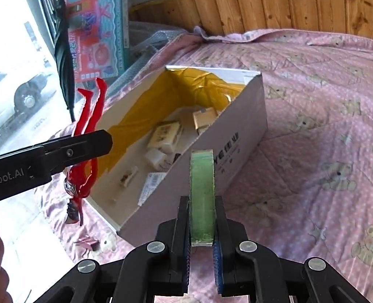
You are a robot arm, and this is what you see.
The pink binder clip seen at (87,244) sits 34 centimeters from the camera.
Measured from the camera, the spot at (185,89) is 47 centimeters away.
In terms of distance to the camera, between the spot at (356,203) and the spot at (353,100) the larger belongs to the spot at (353,100).
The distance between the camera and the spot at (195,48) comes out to 78 centimeters.
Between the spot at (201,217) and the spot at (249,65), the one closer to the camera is the spot at (201,217).
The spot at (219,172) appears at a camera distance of 30 centimeters.
